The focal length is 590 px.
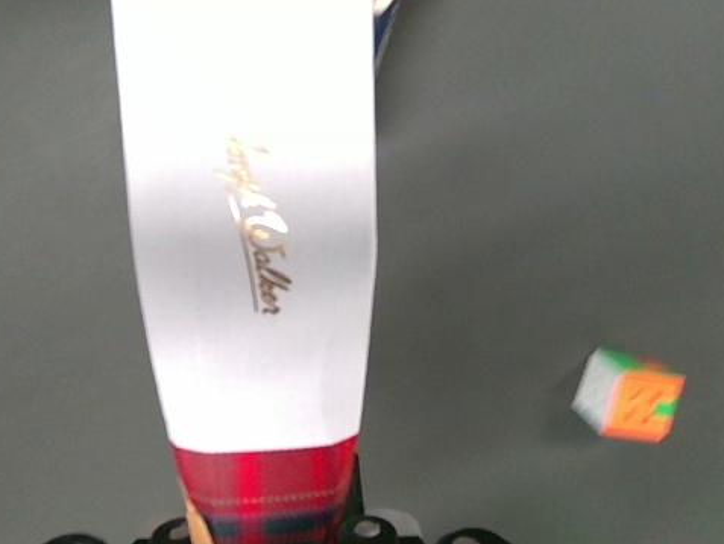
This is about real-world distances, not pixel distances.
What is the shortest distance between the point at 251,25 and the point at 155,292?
0.047 m

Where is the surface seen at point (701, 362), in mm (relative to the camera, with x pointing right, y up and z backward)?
(324, -87, -579)

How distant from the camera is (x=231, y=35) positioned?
9.4 centimetres

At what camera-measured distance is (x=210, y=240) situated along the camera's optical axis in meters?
0.100

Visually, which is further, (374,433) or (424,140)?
(374,433)

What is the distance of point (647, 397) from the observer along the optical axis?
51.8 cm

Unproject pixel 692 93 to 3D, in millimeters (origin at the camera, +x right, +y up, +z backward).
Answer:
(285, 154, -528)

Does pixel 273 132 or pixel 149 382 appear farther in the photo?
pixel 149 382

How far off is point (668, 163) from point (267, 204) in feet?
1.737

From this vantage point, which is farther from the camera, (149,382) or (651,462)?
(651,462)

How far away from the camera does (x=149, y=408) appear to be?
1.718 ft

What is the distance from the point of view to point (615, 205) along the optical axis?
0.540 m

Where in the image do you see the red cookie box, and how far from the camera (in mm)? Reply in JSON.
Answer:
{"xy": [248, 218], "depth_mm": 100}

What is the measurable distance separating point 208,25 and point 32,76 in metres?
0.455

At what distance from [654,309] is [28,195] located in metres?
0.568

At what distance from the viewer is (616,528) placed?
60.5cm

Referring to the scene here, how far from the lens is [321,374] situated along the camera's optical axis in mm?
110

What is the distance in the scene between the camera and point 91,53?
463mm
